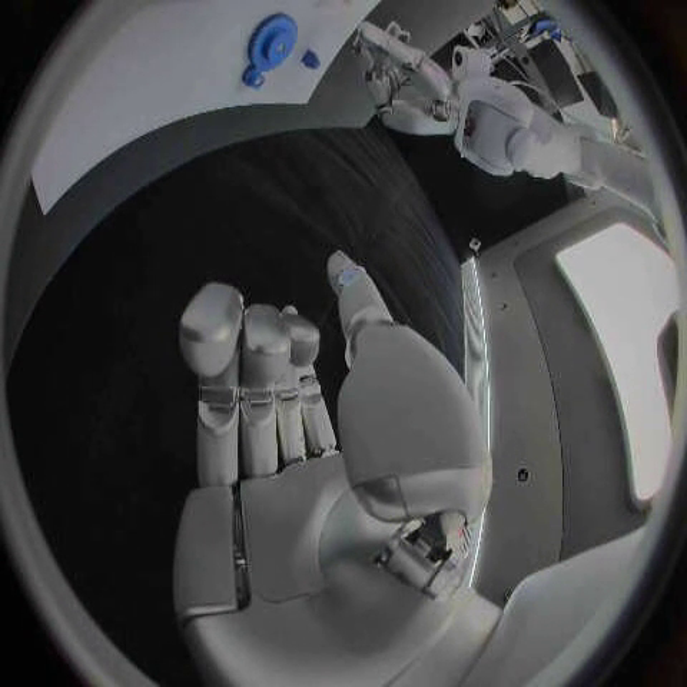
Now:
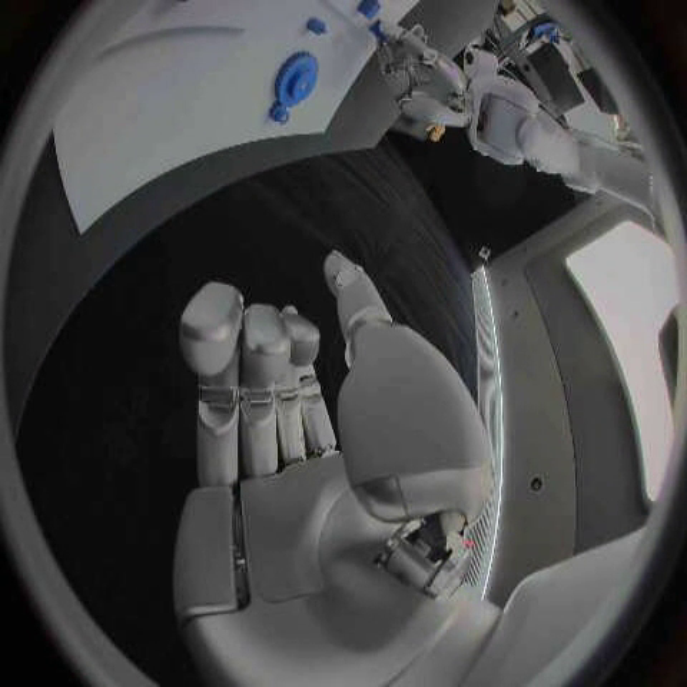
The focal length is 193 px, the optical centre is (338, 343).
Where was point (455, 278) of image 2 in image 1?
[444, 266]
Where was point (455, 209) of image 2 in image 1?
[446, 198]
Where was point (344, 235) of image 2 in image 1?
[331, 218]
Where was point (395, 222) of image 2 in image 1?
[384, 207]
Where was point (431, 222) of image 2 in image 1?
[421, 210]
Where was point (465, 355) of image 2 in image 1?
[452, 343]
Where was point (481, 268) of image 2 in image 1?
[471, 259]
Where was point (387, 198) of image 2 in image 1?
[376, 183]
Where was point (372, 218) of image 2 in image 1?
[360, 202]
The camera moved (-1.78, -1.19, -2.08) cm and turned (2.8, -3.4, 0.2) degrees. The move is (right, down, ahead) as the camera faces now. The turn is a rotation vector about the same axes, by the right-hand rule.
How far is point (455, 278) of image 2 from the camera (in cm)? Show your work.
Match in image 1: (444, 266)
Lens distortion: too large to triangulate
Depth by eye ≈ 189.3 cm
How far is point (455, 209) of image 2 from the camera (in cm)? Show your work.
Match in image 1: (446, 198)
Lens distortion: too large to triangulate
Depth by eye ≈ 207.5 cm
